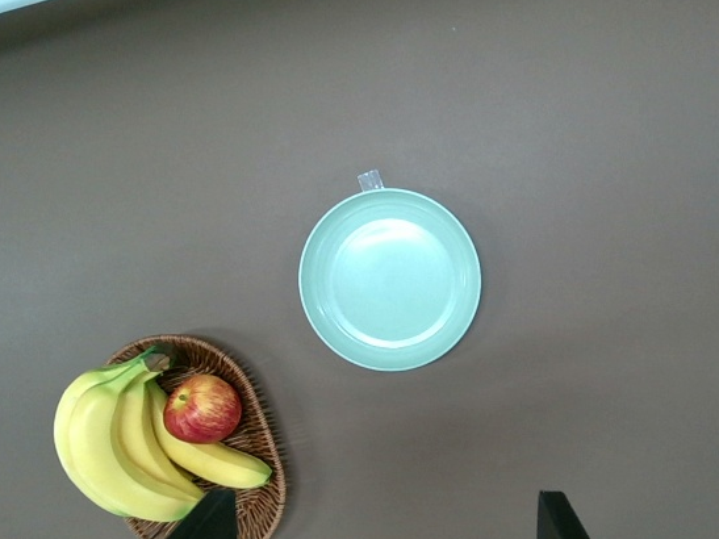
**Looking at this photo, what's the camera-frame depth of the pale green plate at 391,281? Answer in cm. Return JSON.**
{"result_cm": 57.1}

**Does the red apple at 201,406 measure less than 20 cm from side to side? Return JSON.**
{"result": true}

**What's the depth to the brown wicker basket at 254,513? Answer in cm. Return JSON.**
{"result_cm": 60.4}

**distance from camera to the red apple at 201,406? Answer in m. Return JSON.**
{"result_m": 0.531}

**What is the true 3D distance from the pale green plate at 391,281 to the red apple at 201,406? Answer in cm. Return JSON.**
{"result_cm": 24.0}

